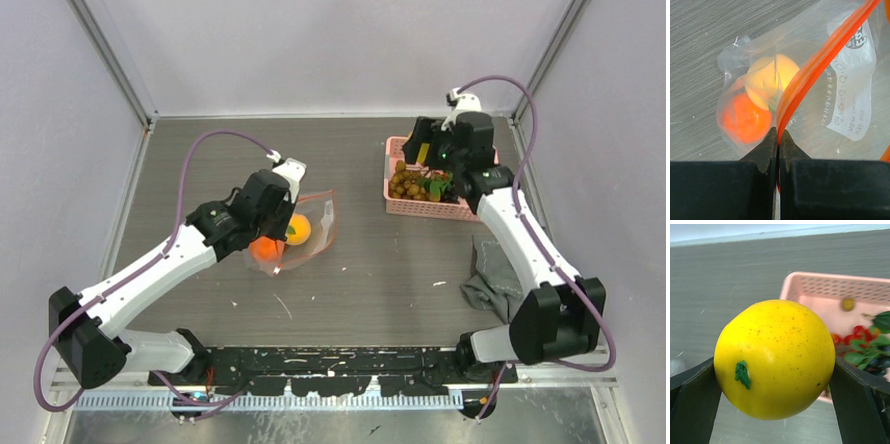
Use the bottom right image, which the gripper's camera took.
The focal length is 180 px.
Question: Depth to the pink lattice basket near (854, 288), please. Measure in mm. No need to be exact. Don't use digits.
Answer: Three hundred twenty-seven millimetres

Question: How far off is the yellow round fruit near (774, 357) from whoever took this picture, in mm? No need to be exact. Don't use digits.
Answer: Ninety-three millimetres

Question: Farther one, the spot at pixel (845, 418) or the spot at pixel (676, 267)?
Answer: The spot at pixel (676, 267)

Question: What's the z-distance of the spot at pixel (848, 410) from the camera, in mm? No need to be exact. Don't use digits.
Answer: One hundred one millimetres

